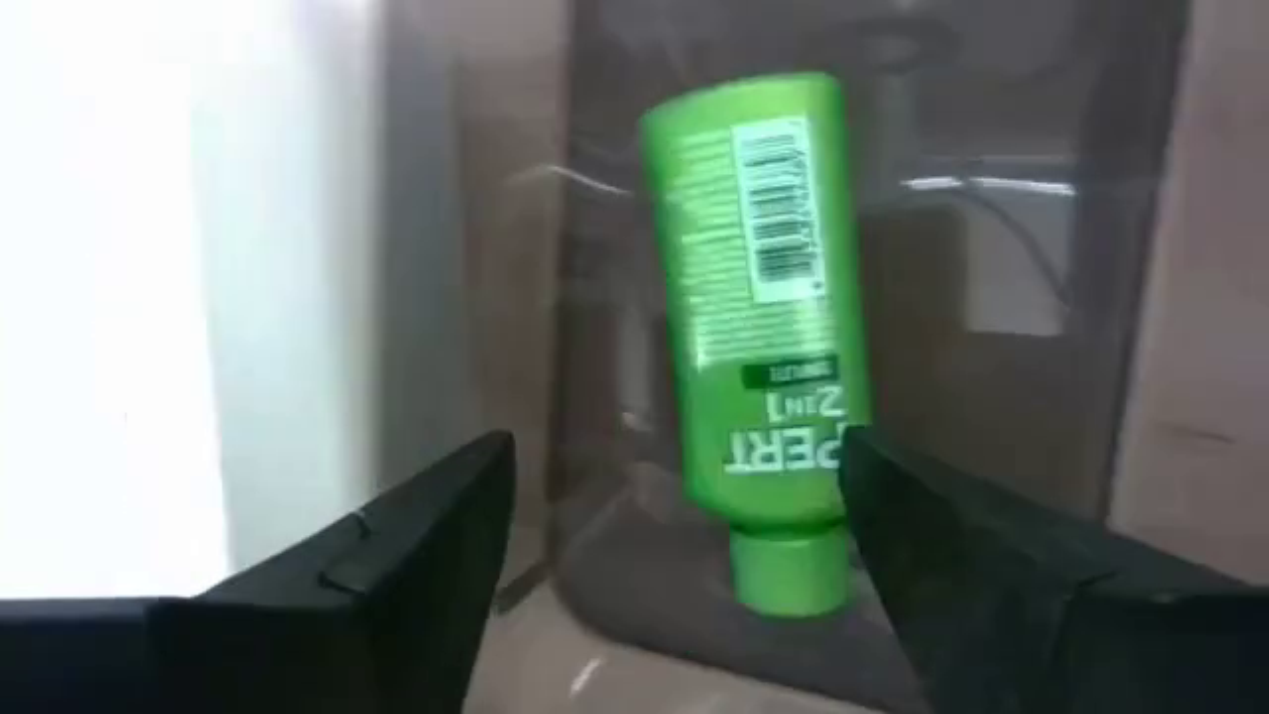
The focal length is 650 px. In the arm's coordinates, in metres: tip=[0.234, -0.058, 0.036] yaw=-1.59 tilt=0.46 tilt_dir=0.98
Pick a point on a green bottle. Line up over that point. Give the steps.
Green bottle: at (764, 316)
Going straight down, the gripper lands at: (713, 445)
Error right in the image ≈ 0.008 m
Error up in the image ≈ 0.024 m
Image right, in the arm's axes = (cos(yaw), sin(yaw)) = (cos(-1.59), sin(-1.59)) = (-0.019, -1.000)
Image up, in the arm's axes = (-sin(yaw), cos(yaw)) = (1.000, -0.019)
Move = error right × image right + error up × image up = 0.008 × (-0.019, -1.000) + 0.024 × (1.000, -0.019) = (0.024, -0.008) m
Target = tip + move = (0.234, -0.058) + (0.024, -0.008) = (0.258, -0.066) m
Length of the move = √(0.024² + (-0.008)²) = 0.025 m
Lined up before the move (within 0.02 m)? 0.025 ≥ 0.02, so no
